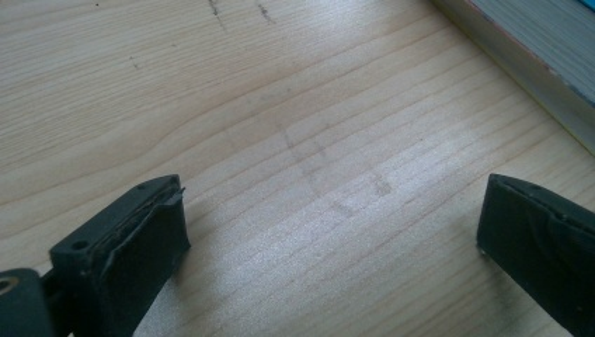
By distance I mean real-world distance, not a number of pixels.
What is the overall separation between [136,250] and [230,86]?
3.18 inches

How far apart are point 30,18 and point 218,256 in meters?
0.15

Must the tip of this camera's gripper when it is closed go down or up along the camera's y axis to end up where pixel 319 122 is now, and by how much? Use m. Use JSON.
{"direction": "up", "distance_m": 0.025}

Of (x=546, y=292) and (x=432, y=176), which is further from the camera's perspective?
(x=432, y=176)

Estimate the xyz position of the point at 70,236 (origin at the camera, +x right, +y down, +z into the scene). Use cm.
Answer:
(-4.3, 1.3, 5.8)

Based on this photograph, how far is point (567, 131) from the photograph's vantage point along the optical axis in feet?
0.38

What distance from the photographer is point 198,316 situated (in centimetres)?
9.0

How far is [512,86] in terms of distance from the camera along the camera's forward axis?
12.4 cm

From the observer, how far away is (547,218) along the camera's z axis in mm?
65

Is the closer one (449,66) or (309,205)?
(309,205)

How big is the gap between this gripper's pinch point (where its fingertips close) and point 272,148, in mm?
24

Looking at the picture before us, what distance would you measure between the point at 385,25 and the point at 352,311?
12.3cm

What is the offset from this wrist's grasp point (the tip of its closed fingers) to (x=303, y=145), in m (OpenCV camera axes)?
(-0.007, -0.016, 0.000)

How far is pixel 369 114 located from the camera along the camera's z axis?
11.9 centimetres

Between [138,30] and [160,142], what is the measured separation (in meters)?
0.07

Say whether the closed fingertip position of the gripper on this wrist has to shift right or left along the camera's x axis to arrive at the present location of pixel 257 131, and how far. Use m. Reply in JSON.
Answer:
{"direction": "left", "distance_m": 0.025}

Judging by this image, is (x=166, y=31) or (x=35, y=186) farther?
(x=166, y=31)

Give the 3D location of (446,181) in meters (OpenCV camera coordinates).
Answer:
(0.052, 0.005, 0.107)

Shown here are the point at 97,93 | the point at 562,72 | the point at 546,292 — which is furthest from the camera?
the point at 97,93

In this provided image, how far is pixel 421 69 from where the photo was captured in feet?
0.42

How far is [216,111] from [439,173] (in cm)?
8.7

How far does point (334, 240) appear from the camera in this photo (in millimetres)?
99

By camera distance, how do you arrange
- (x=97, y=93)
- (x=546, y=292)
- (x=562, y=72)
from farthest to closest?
(x=97, y=93) → (x=562, y=72) → (x=546, y=292)

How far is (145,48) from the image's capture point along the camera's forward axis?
137mm

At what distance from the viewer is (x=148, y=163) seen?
0.367 ft

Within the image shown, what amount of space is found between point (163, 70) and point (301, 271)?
4.01 inches

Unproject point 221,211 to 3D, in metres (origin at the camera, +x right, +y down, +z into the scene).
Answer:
(-0.026, 0.014, 0.104)
